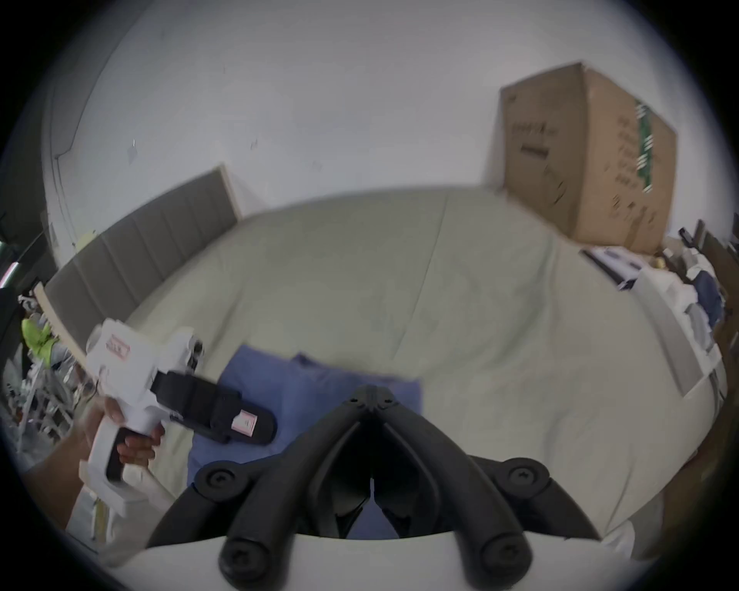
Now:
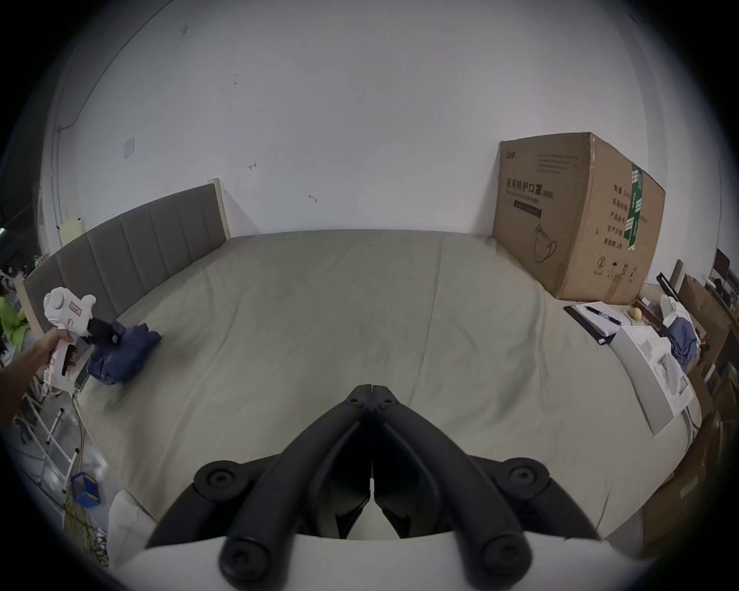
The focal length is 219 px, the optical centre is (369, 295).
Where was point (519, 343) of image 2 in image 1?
[528, 283]
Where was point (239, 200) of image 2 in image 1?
[246, 181]
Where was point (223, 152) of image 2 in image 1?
[223, 139]
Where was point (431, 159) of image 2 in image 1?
[430, 114]
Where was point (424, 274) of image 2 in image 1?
[428, 223]
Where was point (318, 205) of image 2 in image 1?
[322, 173]
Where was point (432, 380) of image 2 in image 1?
[427, 319]
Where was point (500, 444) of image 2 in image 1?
[504, 390]
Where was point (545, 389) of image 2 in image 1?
[558, 332]
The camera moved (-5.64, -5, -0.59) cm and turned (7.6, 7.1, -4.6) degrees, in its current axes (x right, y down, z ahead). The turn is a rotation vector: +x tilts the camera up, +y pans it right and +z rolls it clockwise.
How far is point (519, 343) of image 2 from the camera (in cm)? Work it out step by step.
In image 1: (528, 283)
Lens distortion: too large to triangulate
Estimated depth ~ 35.9 cm
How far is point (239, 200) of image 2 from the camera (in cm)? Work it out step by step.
In image 1: (246, 181)
Lens distortion: too large to triangulate
Estimated depth ~ 103.1 cm
